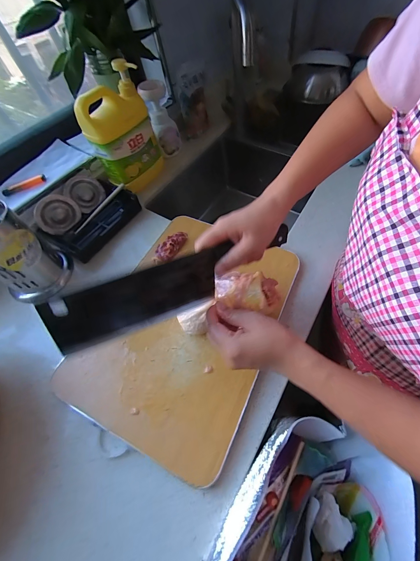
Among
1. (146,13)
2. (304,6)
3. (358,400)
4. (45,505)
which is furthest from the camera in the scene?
(304,6)

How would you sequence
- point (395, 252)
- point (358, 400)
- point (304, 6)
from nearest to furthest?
1. point (395, 252)
2. point (358, 400)
3. point (304, 6)

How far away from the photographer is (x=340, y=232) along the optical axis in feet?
1.78

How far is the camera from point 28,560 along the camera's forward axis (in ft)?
1.24

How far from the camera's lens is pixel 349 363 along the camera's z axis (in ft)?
1.49

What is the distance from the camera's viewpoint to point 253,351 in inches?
11.32

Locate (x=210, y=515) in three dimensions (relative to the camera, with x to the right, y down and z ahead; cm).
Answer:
(0.5, 29.2, 36.3)

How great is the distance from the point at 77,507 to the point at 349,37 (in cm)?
138.3

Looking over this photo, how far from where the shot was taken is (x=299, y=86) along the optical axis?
783mm

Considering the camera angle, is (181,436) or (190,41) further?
(190,41)

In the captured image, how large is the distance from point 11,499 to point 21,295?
0.31 meters

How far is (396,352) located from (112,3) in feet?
2.37

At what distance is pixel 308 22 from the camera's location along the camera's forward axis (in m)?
0.76

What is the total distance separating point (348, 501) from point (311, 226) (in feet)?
1.51

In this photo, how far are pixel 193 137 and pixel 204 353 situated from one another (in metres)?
0.62

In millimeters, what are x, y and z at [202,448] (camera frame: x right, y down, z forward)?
(-5, 223, 380)

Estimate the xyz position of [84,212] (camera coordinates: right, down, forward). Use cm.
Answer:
(-28.4, -16.4, 62.4)

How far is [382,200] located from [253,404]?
33.4 cm

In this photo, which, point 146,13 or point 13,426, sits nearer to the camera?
point 13,426

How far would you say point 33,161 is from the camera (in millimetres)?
613

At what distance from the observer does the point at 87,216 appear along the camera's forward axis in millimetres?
613

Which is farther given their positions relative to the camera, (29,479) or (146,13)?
(146,13)

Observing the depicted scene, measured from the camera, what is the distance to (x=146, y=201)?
0.65 meters
